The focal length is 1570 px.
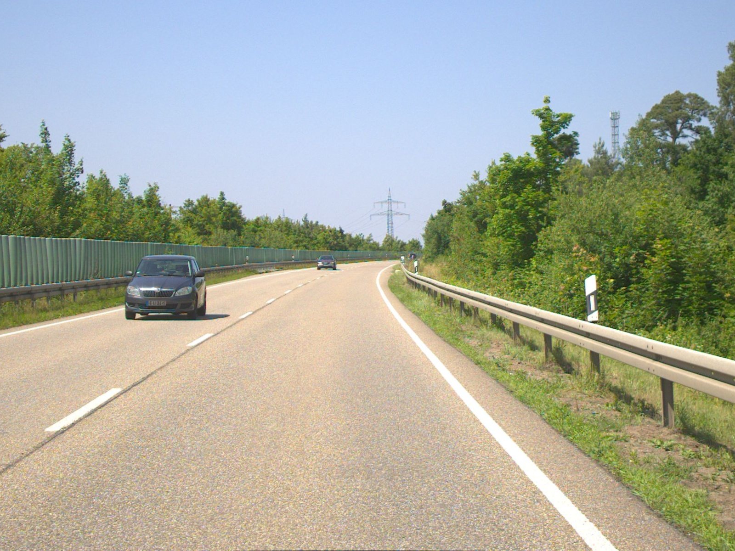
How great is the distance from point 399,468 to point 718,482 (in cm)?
223

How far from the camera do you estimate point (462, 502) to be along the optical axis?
976 cm

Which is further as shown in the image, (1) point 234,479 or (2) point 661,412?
(2) point 661,412

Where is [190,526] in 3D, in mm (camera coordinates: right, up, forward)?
(-994, -1402, 8828)

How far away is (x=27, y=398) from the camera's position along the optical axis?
52.9 ft

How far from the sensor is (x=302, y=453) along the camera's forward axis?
12029 millimetres

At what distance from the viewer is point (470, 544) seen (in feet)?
27.3

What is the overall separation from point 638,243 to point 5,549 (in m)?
30.2

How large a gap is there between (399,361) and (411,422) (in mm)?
7917

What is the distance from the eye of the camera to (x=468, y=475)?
1091 cm

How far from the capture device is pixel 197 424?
13960 mm

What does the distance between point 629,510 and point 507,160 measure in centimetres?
5577

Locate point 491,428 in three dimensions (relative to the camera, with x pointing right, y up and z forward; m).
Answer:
(1.09, -1.34, 13.86)

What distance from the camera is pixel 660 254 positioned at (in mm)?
37035

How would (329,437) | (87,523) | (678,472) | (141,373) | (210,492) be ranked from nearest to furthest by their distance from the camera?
(87,523)
(210,492)
(678,472)
(329,437)
(141,373)

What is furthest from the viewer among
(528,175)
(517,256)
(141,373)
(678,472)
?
(517,256)

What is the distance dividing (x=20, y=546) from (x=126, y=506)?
55.3 inches

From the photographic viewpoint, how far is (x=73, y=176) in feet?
195

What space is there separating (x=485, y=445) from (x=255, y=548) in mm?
4730

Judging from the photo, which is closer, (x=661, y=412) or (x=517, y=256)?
(x=661, y=412)

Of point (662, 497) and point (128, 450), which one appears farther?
point (128, 450)

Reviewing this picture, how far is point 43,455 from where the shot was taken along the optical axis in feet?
38.4

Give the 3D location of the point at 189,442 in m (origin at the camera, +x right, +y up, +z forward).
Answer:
(-1.44, -1.34, 12.72)
